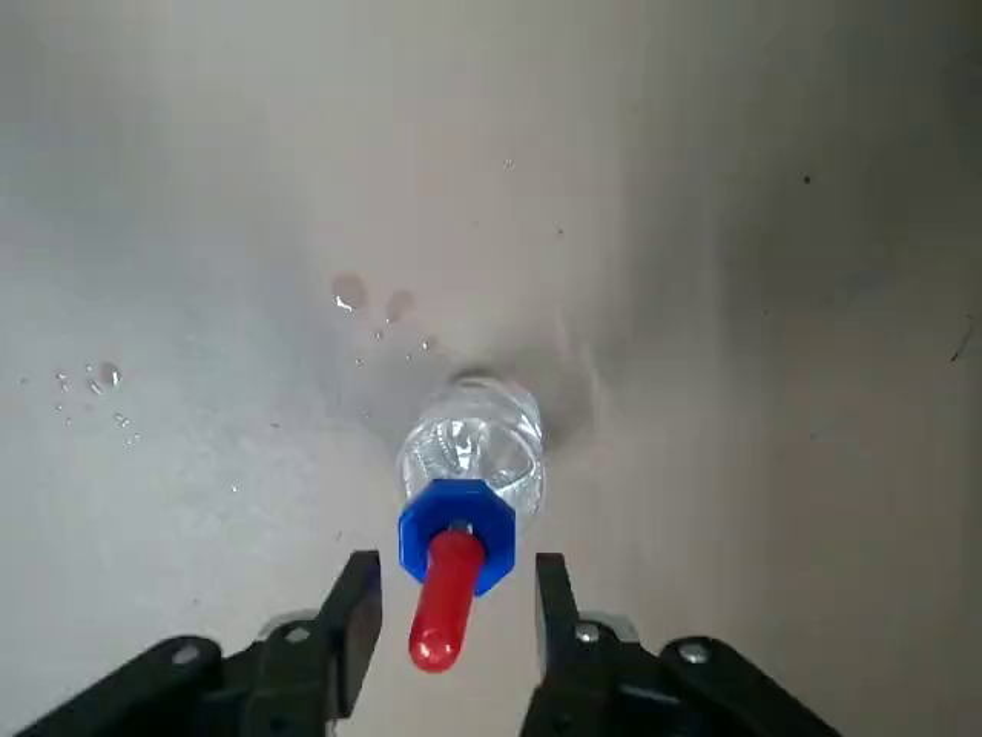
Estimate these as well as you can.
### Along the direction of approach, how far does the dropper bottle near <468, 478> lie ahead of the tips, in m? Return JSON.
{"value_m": 0.035}

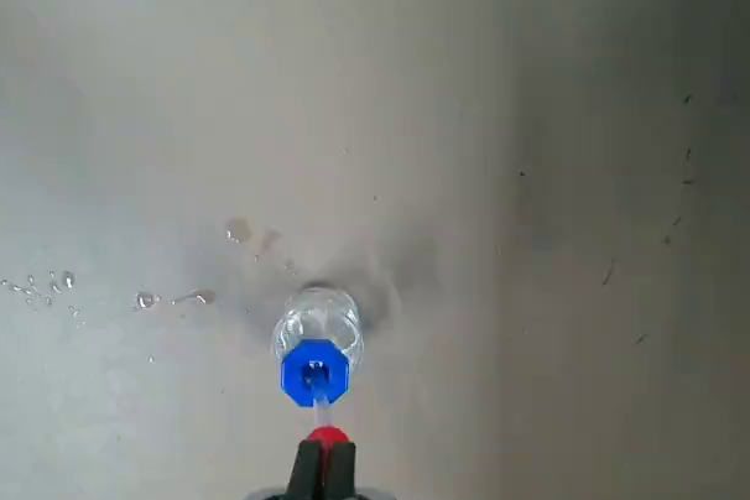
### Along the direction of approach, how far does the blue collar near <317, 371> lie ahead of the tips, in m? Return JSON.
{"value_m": 0.093}

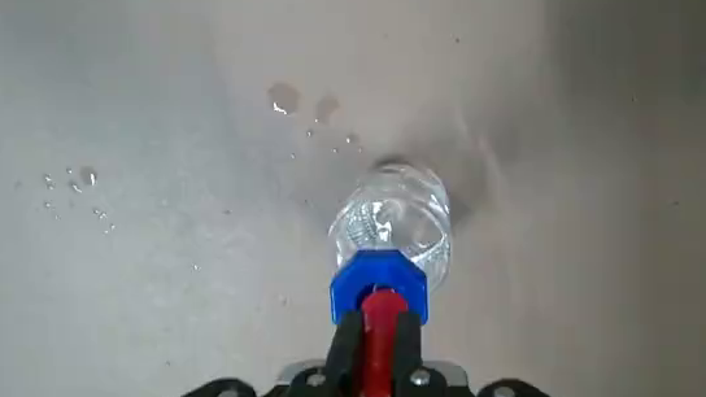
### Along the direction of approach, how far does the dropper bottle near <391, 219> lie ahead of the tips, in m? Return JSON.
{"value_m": 0.058}

